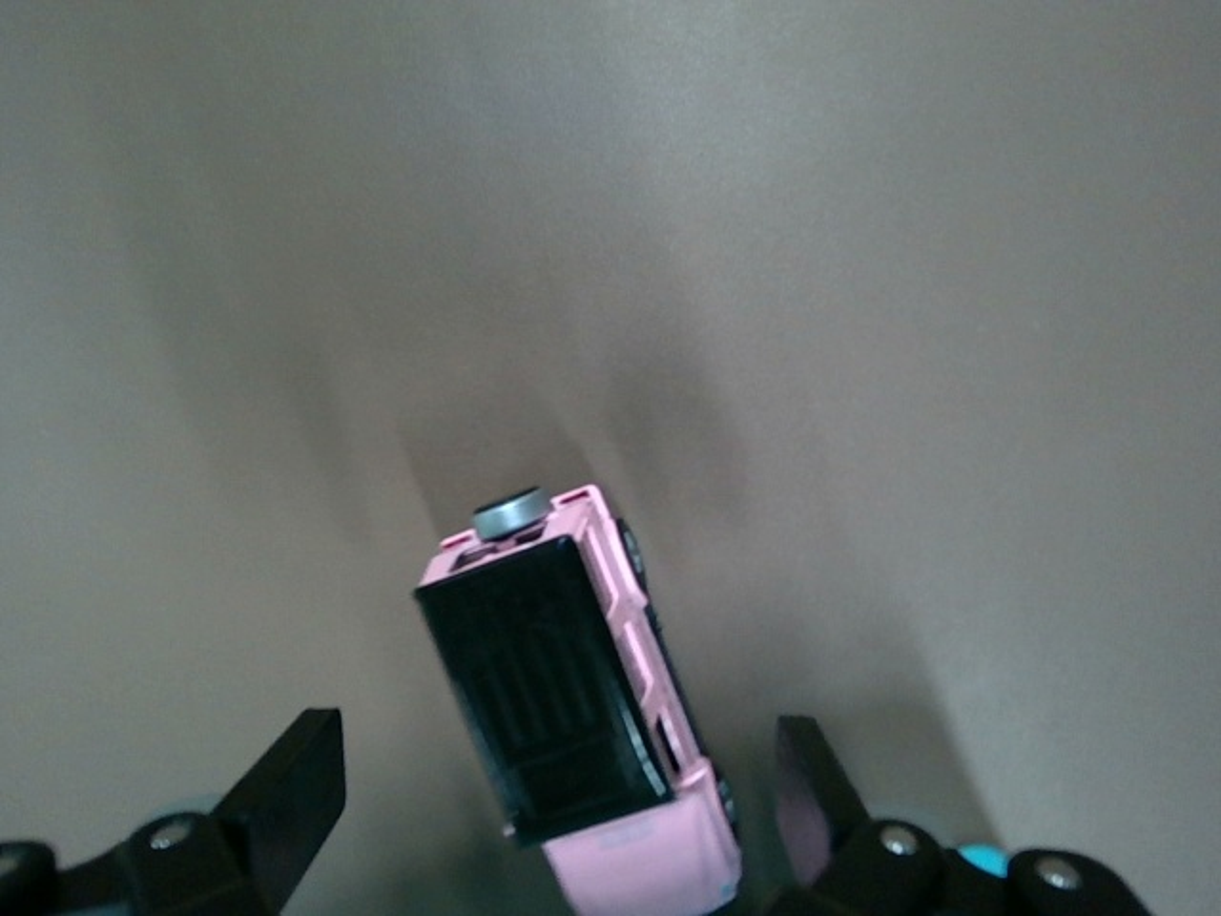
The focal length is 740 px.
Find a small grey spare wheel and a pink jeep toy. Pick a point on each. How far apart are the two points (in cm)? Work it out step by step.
Small grey spare wheel: pixel (510, 510), depth ≈ 18.5 cm
Pink jeep toy: pixel (573, 718), depth ≈ 16.9 cm
Gap across the image ≈ 4.9 cm
Depth gap = 18.5 - 16.9 = 1.6 cm
Straight-line distance = √(gap across the image² + depth gap²) = √(4.9² + 1.6²) = 5.2 cm
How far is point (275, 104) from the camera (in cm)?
21.9
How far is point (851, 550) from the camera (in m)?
0.216
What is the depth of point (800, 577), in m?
0.218
